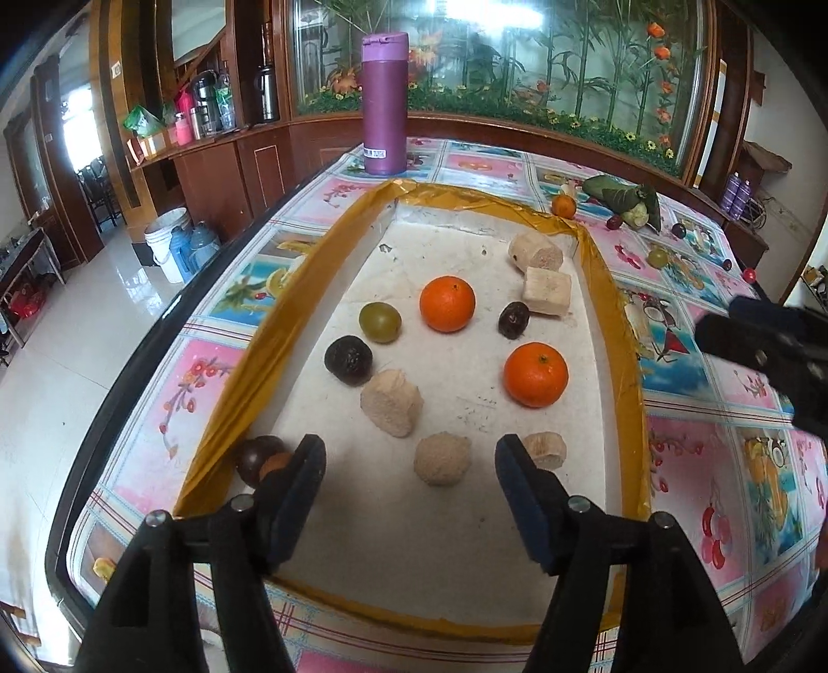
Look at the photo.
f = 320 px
the foam tray located at (331, 244) observed depth (mm):
189
the rough tan chunk located at (441, 458) observed depth (mm):
131
the rough tan chunk located at (441, 458) width (mm):
26
